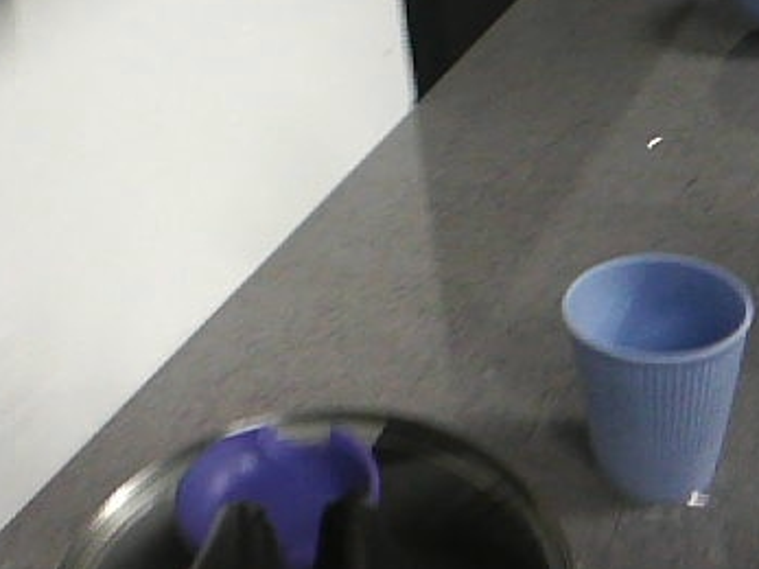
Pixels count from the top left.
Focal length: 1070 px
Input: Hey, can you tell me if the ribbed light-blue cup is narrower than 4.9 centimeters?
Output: No
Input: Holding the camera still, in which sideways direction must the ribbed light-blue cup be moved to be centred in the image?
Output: Left
